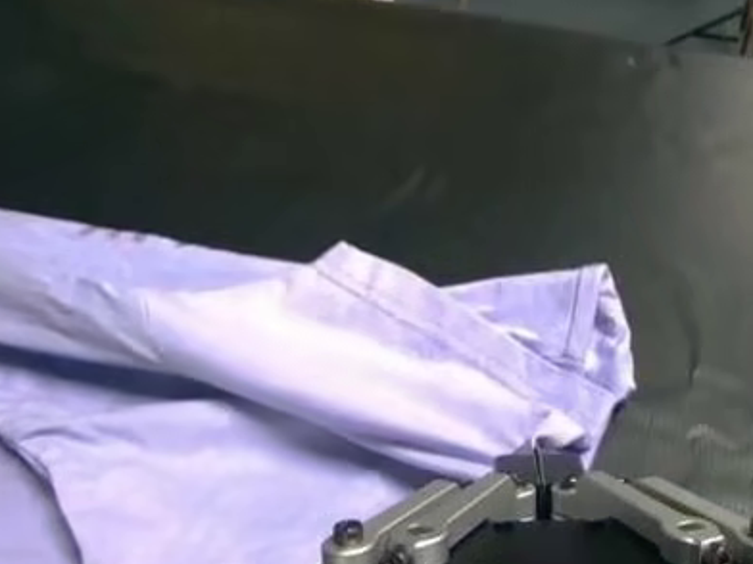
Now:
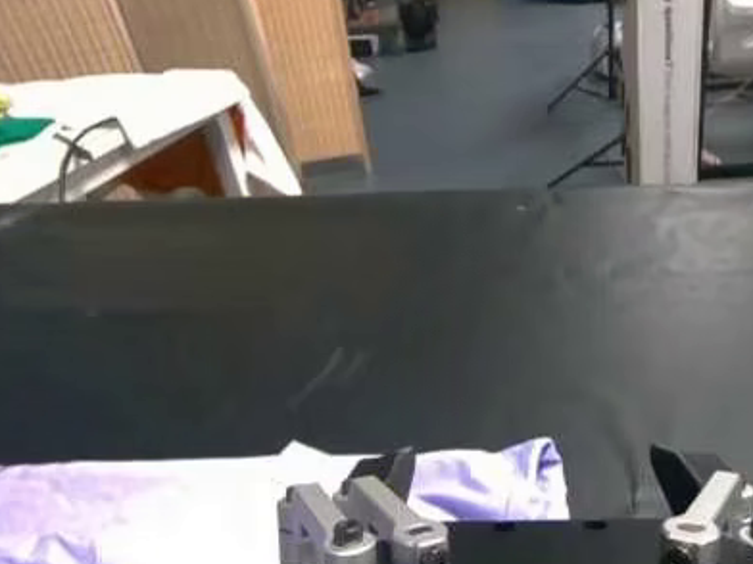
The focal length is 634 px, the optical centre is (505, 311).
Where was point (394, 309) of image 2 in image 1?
[482, 140]
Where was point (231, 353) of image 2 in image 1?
[315, 152]
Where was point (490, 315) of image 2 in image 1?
[579, 165]
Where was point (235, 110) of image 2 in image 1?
out of view
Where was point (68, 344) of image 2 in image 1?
[160, 112]
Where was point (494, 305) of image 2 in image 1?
[585, 156]
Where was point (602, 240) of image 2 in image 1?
[711, 111]
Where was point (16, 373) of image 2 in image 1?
[111, 131]
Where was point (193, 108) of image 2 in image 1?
out of view
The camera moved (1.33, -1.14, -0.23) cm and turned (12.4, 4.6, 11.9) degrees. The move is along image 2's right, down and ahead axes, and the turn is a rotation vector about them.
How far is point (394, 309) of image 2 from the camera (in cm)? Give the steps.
Same point in image 1: (482, 140)
Lens distortion: small
With the camera's turn undone = (482, 140) rotated by (-12.4, -4.6, -11.9) degrees = (413, 293)
Parallax in x = 413 − 394 = 19 px
Pixels from centre = 413 − 505 = -92 px
Depth = (focal length × move right − pixels from centre × move ahead) ÷ parallax = (634 × 1.33 − (-92) × (-0.23)) ÷ 19 = (843.22 − 21.16) ÷ 19 = 822.06 ÷ 19 = 43.3 cm
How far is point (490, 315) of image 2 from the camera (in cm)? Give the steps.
Same point in image 1: (579, 165)
Lens distortion: small
With the camera's turn undone = (579, 165) rotated by (-12.4, -4.6, -11.9) degrees = (510, 298)
Parallax in x = 510 − 490 = 20 px
Pixels from centre = 510 − 505 = 5 px
Depth = (focal length × move right − pixels from centre × move ahead) ÷ parallax = (634 × 1.33 − 5 × (-0.23)) ÷ 20 = (843.22 − (-1.15)) ÷ 20 = 844.37 ÷ 20 = 42.2 cm
